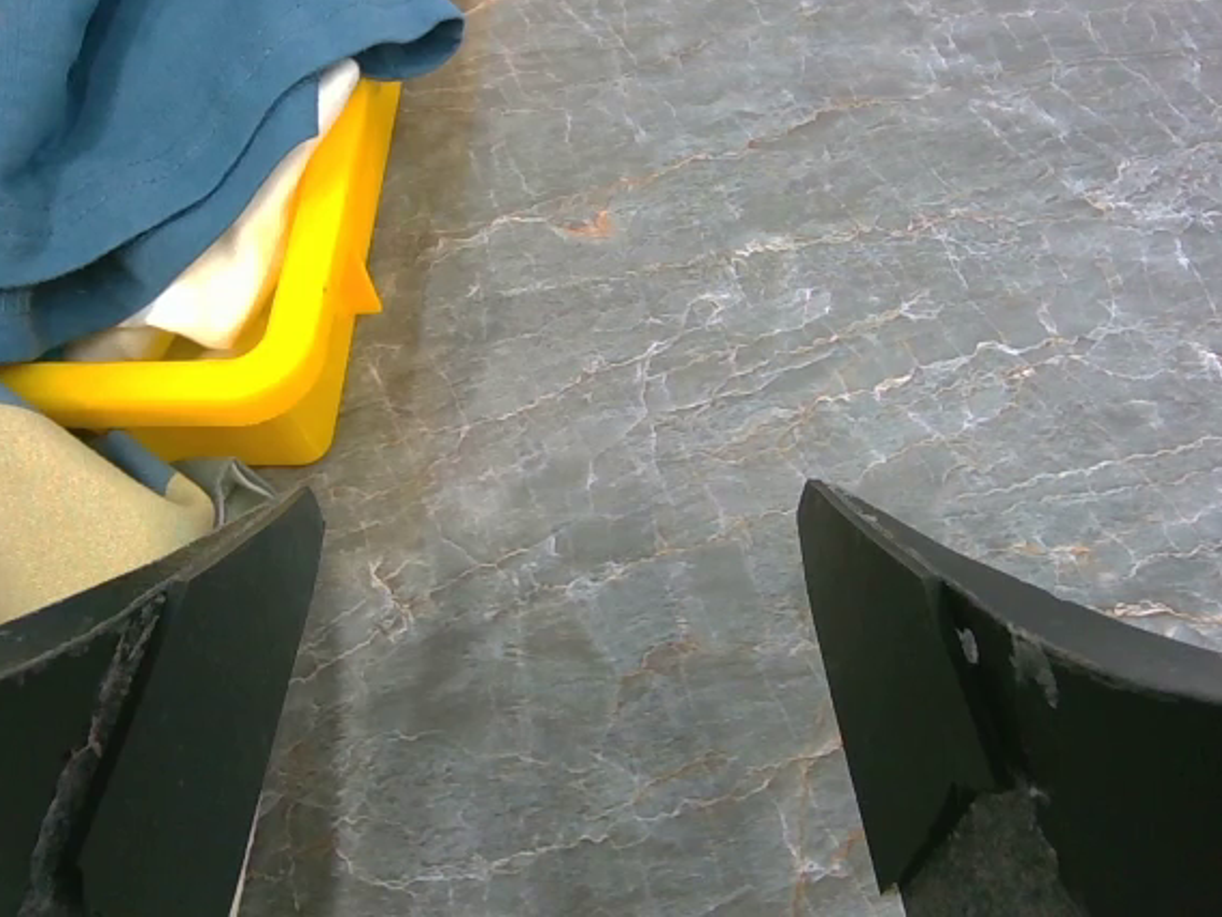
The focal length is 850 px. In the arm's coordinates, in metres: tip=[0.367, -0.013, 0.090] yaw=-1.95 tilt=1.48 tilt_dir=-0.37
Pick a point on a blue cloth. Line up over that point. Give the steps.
Blue cloth: at (117, 87)
Where the gripper would land: (582, 652)
Gap right in the picture ≈ -0.109 m
Gap up in the picture ≈ 0.112 m
Picture right, in the arm's axes = (cos(yaw), sin(yaw)) = (cos(-1.95), sin(-1.95)) = (-0.370, -0.929)
Picture up, in the arm's axes = (-sin(yaw), cos(yaw)) = (0.929, -0.370)
Move = gap right × picture right + gap up × picture up = -0.109 × (-0.370, -0.929) + 0.112 × (0.929, -0.370) = (0.144, 0.060) m
New position = tip + move = (0.367, -0.013) + (0.144, 0.060) = (0.511, 0.047) m
Length of the move = √(0.144² + 0.060²) = 0.156 m
Lined up before moving (within 0.02 m)? 0.156 ≥ 0.02, so no
